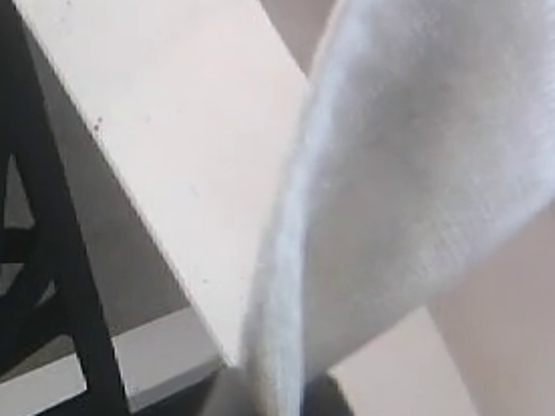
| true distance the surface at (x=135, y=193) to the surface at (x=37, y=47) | 3.1 inches. |
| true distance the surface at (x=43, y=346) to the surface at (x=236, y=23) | 9.2 inches. |
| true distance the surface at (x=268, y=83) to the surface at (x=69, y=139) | 3.1 inches. |
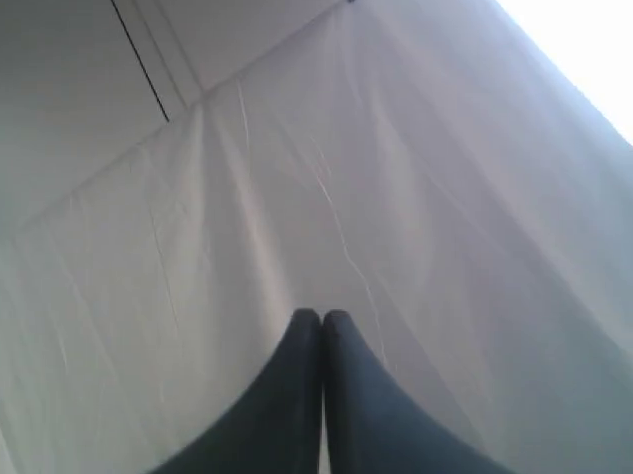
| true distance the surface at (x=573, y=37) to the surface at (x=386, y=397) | 15.5 inches. |
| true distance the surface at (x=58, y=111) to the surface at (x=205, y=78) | 5.9 inches. |
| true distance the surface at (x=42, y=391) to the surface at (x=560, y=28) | 19.3 inches. |
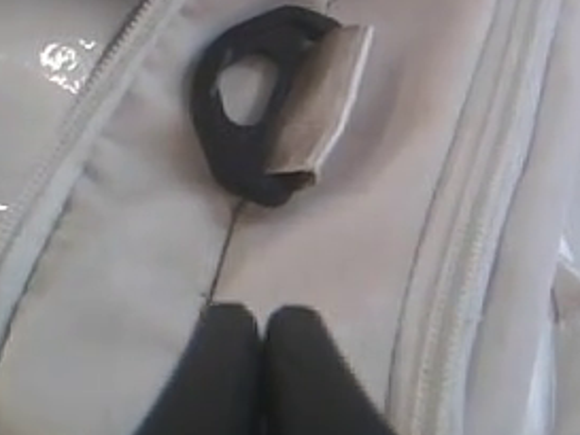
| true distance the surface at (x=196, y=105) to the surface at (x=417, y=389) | 3.0 inches. |
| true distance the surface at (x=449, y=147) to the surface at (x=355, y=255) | 1.3 inches. |
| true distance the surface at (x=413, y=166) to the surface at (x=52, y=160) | 2.8 inches. |
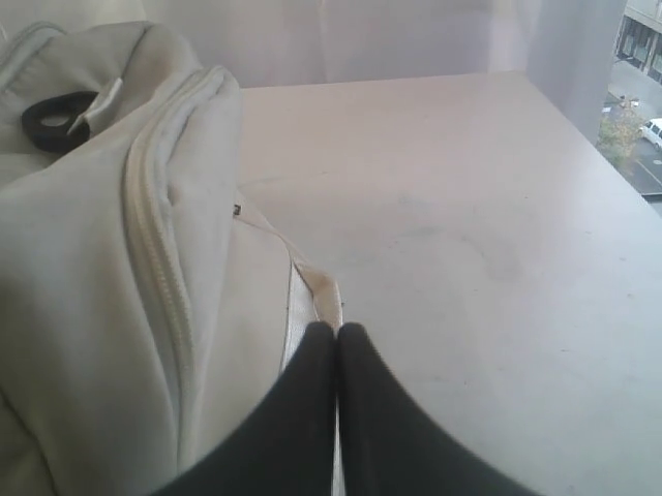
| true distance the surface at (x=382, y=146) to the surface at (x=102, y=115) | 15.2 inches. |
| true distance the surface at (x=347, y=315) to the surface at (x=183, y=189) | 8.5 inches. |
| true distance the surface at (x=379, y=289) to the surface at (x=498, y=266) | 3.7 inches. |
